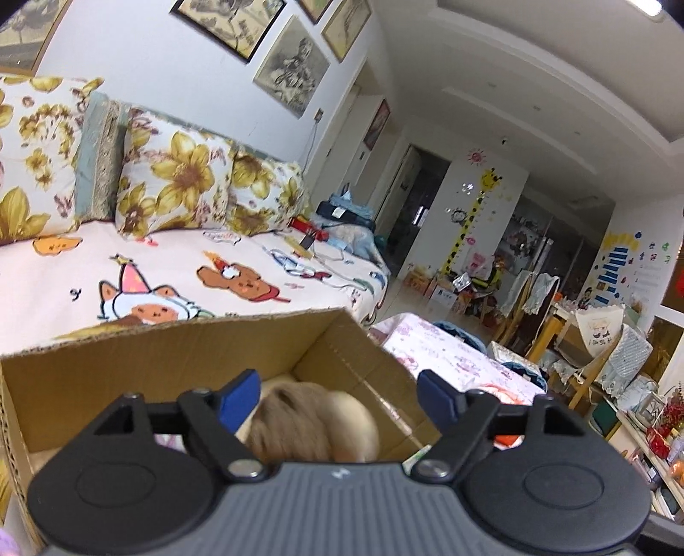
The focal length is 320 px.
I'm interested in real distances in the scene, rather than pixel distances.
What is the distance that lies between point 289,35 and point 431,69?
165.9cm

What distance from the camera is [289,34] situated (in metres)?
1.057

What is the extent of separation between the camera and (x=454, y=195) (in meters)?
3.471

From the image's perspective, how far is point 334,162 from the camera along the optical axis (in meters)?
2.525

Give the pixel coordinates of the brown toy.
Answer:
(312, 421)

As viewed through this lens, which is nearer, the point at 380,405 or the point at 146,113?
the point at 380,405

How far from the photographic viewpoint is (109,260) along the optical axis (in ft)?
1.720

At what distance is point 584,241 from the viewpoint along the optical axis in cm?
323.7

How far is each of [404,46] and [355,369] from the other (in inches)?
106.41

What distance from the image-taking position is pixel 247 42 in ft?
2.984

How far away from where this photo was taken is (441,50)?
1765 millimetres

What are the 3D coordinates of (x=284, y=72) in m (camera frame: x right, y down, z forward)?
(-0.259, -1.066, 1.213)

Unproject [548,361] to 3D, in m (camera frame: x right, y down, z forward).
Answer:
(1.344, 0.404, 1.710)

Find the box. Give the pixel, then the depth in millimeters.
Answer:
[171, 368], 161 millimeters

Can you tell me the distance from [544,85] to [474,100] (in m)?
0.919

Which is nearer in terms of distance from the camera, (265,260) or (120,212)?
(120,212)

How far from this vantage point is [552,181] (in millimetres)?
2915

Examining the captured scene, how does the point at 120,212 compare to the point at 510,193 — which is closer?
the point at 120,212

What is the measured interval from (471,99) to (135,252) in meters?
2.943
